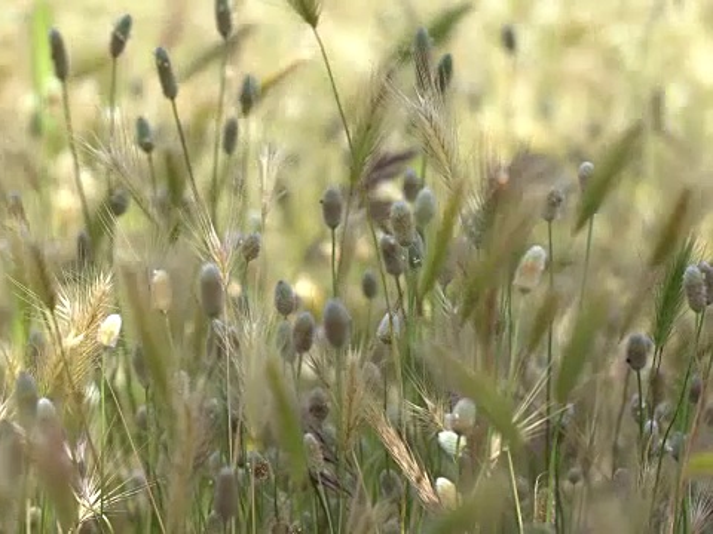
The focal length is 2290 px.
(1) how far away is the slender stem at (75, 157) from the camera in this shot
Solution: 97.6 cm
